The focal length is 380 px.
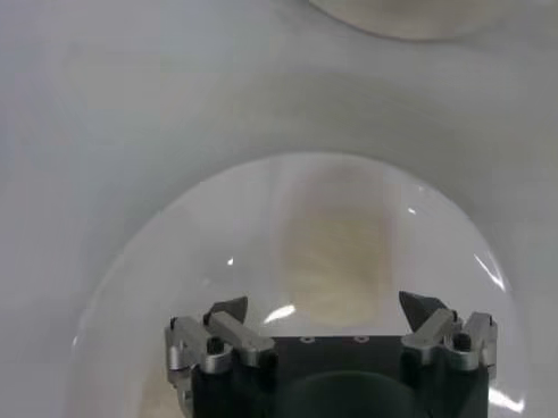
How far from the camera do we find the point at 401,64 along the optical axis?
0.949 ft

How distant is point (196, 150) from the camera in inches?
10.55

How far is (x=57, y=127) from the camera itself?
0.258 meters

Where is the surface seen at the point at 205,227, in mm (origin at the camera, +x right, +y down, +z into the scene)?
(-47, 12, 249)

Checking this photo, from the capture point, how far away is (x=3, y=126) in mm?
254

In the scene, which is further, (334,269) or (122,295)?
(334,269)

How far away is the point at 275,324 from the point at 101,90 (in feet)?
0.649

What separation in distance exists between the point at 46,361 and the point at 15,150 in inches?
5.34

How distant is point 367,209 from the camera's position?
0.858ft

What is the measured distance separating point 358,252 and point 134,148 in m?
0.170

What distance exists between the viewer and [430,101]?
0.954 feet

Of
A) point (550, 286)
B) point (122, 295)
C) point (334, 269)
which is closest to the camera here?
point (122, 295)

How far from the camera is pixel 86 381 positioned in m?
0.231

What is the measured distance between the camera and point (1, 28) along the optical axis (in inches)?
10.15

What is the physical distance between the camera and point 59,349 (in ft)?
0.821

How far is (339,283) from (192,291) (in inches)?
3.96

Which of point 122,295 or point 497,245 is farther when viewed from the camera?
point 497,245

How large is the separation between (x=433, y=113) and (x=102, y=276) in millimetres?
269

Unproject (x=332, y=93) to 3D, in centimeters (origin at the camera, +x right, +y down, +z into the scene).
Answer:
(4.0, -8.7, 28.2)

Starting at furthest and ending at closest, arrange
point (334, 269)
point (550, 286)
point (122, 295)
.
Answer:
point (550, 286) → point (334, 269) → point (122, 295)

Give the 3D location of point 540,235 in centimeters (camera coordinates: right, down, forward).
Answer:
(21.9, 2.2, 29.8)
